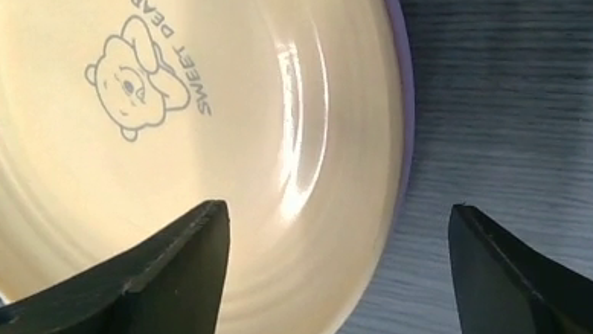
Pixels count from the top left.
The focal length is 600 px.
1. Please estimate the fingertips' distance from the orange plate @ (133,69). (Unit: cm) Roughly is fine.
9 centimeters
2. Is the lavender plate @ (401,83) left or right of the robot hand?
right
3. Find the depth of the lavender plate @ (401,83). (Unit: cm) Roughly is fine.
14 centimeters
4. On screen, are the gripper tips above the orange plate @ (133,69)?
no
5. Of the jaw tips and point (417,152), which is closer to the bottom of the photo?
the jaw tips
